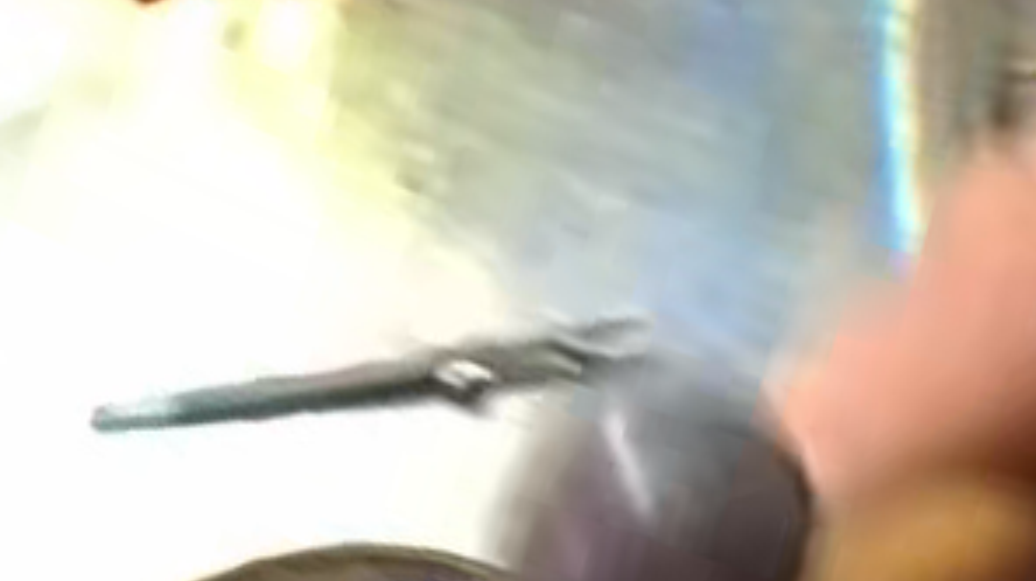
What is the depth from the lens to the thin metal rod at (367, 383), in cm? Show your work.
Opposite edges: (103, 435), (646, 341)
Physical size across the view ≈ 10.6 cm
Size in the image = √((646 - 103)² + (435 - 341)²) = 551 px
Focal length ≈ 2350 px
Depth = focal length × physical size / size in the image = 2350 × 10.6 / 551 = 45.2 cm
